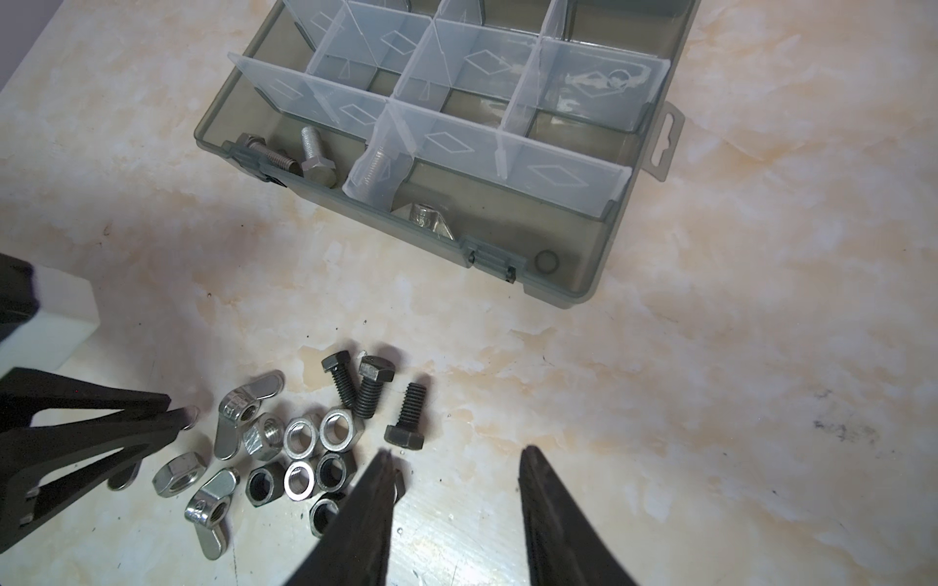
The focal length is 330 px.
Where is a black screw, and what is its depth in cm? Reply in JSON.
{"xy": [333, 365], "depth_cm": 21.2}
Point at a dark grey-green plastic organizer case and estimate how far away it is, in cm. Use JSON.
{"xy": [490, 113], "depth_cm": 25.3}
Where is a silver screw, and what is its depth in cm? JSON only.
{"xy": [317, 167], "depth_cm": 24.5}
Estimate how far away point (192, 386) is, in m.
0.248
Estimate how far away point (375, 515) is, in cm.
7.4
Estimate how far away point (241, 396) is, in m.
0.224
